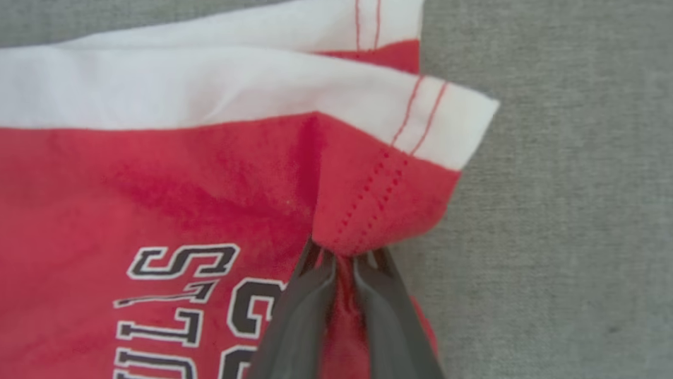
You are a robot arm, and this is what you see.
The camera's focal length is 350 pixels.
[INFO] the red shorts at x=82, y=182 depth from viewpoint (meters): 0.110
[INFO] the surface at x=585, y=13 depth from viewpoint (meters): 0.094
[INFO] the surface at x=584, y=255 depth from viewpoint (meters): 0.097
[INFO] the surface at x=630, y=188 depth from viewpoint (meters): 0.095
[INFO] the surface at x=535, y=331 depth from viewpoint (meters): 0.100
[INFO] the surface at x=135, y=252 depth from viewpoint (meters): 0.106
